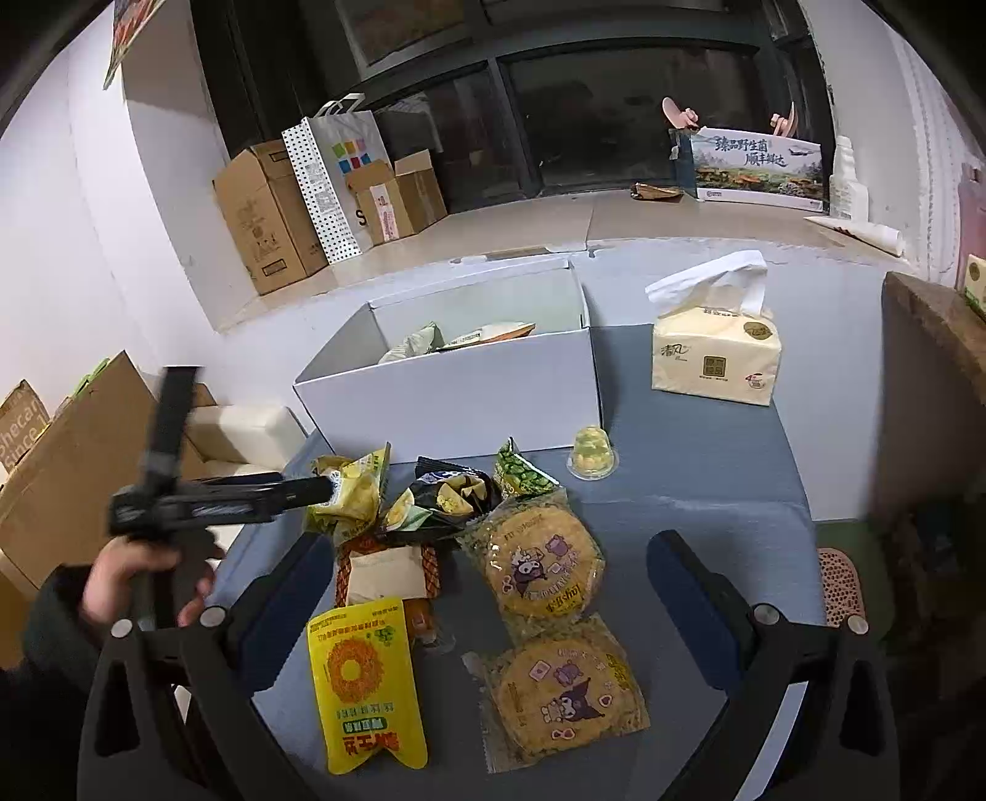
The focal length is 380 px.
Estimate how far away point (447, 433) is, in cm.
35.7
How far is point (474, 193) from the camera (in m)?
0.93
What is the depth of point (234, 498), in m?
0.19
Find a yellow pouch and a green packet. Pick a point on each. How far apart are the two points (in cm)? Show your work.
Yellow pouch: at (357, 646), depth ≈ 21.8 cm
Green packet: at (518, 479), depth ≈ 28.8 cm
Offset across the image ≈ 15.8 cm
Depth offset = 28.8 - 21.8 = 7.0 cm
Distance = √(offset across the image² + depth offset²) = √(15.8² + 7.0²) = 17.3 cm
